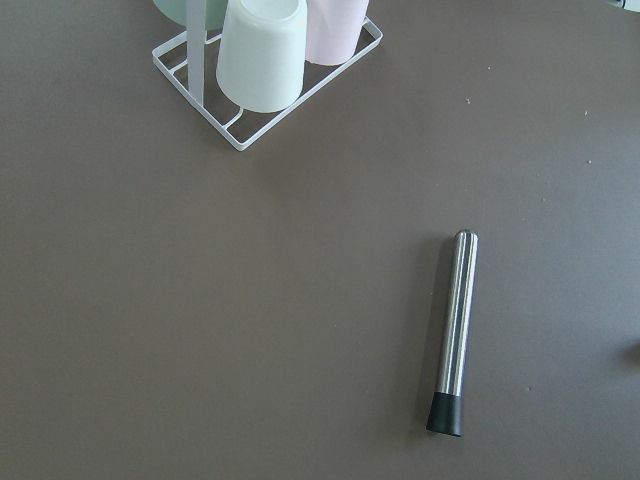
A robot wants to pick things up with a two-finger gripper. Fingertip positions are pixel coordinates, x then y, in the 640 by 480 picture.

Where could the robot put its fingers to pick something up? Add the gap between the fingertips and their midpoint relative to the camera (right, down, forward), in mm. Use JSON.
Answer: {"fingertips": [[433, 321], [471, 333]], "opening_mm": 44, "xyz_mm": [136, 87, 478]}

